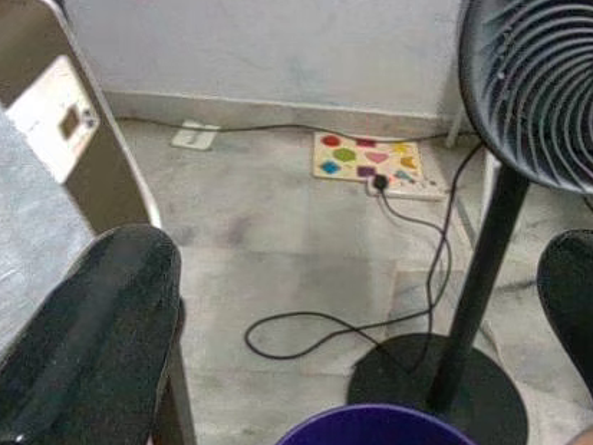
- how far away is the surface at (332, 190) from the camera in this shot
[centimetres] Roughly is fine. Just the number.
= 139
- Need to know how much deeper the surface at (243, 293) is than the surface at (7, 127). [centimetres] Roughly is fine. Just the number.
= 86
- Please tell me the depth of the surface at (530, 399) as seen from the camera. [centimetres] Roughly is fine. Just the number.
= 100
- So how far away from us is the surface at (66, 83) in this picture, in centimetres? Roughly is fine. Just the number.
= 36
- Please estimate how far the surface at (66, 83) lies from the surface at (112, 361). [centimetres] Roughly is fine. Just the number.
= 33
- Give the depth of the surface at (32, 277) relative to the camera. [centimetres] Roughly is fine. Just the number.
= 23
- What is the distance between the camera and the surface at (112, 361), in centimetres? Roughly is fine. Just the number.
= 7
